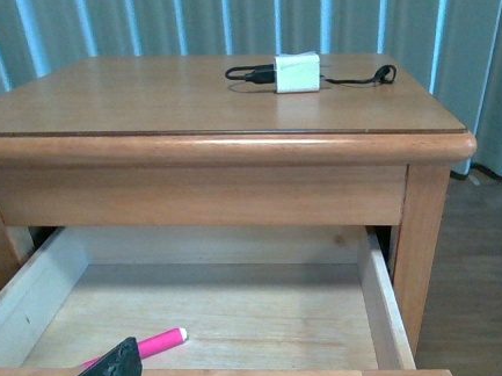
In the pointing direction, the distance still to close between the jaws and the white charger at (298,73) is 44.0 cm.
